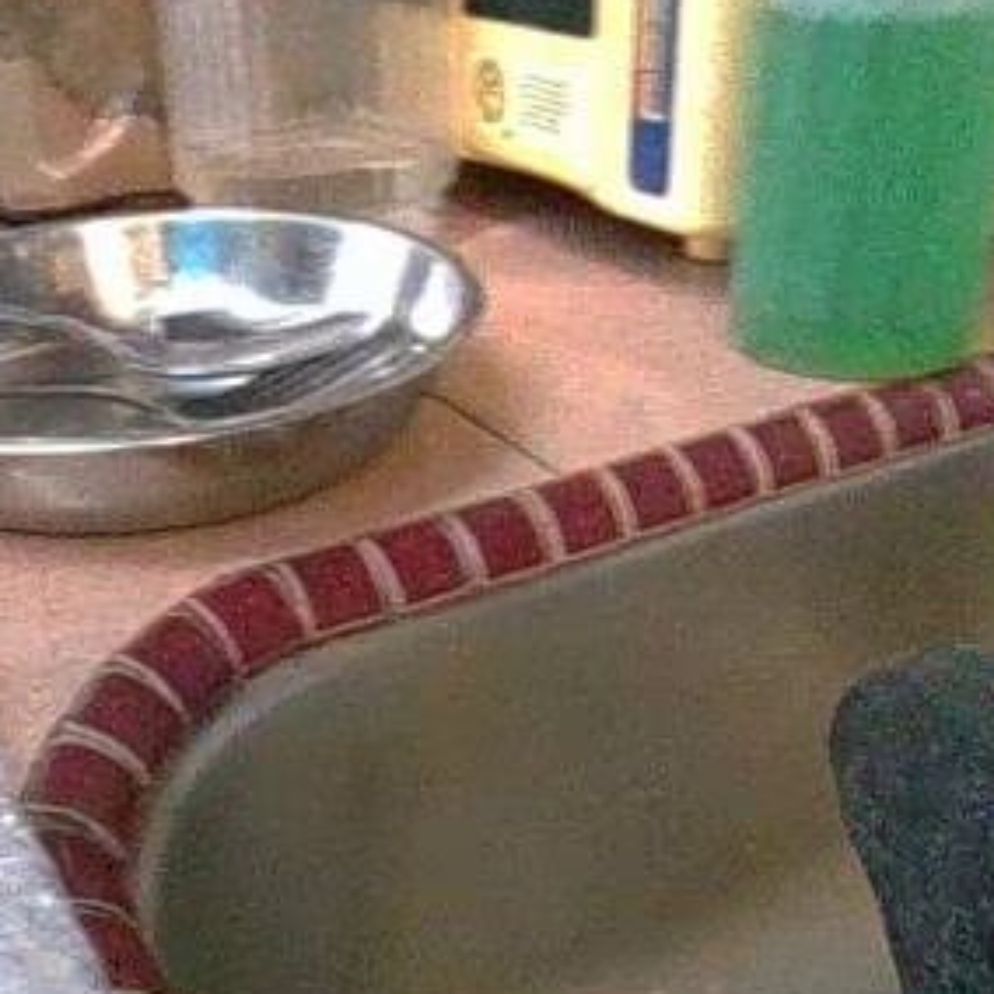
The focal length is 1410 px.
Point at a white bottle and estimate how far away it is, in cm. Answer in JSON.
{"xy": [302, 5], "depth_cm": 41.6}
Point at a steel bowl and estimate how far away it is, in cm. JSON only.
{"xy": [40, 460], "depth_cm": 26.8}
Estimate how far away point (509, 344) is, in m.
0.366
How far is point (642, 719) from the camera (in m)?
0.316
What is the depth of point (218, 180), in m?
0.449
